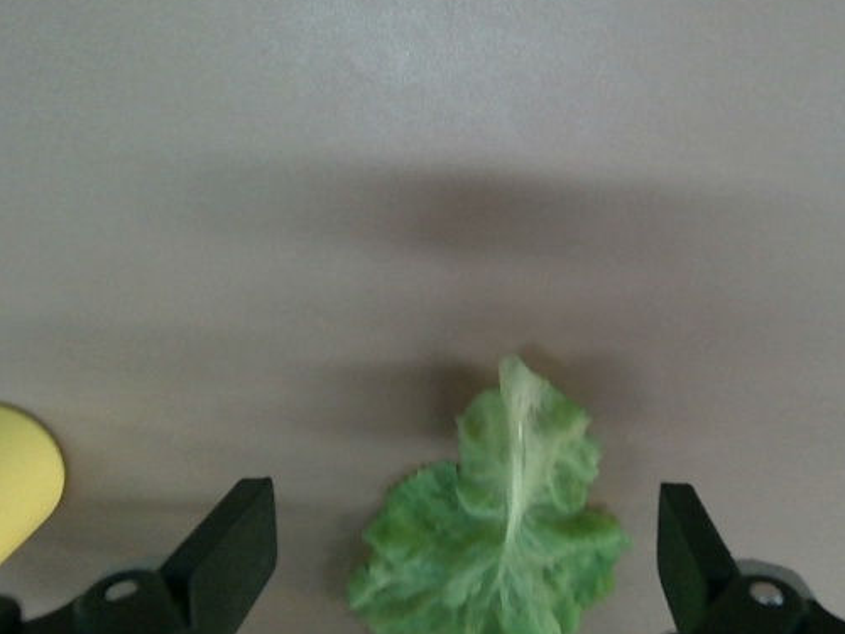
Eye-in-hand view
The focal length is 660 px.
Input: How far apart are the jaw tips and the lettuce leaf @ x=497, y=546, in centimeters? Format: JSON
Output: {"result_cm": 13}
